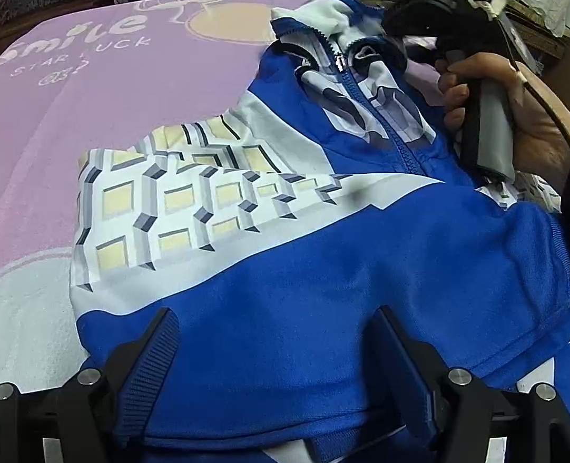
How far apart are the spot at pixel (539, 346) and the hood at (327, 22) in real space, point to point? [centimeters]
31.1cm.
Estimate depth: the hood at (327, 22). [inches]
10.5in.
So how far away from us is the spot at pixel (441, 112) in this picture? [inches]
9.3in.
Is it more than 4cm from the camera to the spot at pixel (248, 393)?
Yes.
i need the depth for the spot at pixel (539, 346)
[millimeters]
104mm.
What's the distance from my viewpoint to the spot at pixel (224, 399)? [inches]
3.8in.
